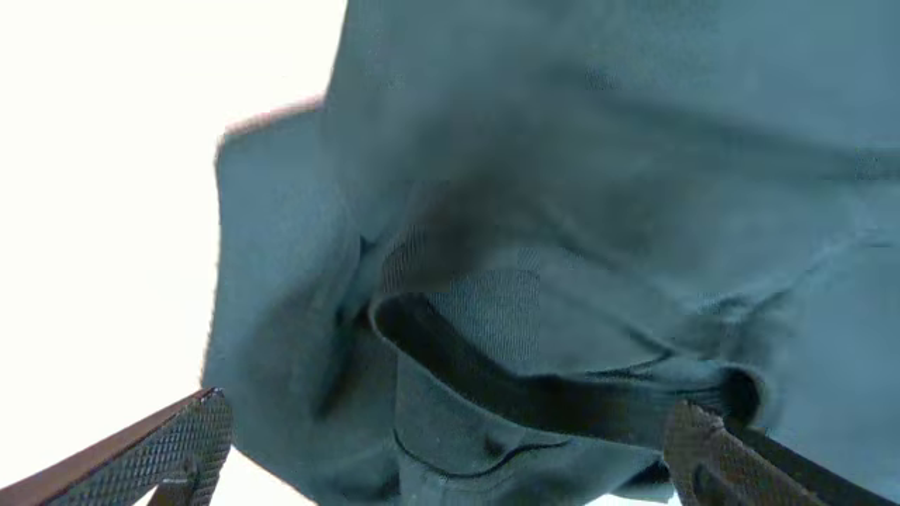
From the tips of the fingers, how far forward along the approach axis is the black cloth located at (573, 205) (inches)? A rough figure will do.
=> 4
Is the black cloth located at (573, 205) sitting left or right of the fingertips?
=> right
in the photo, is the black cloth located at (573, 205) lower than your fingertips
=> no
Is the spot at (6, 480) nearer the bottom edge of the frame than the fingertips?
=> yes
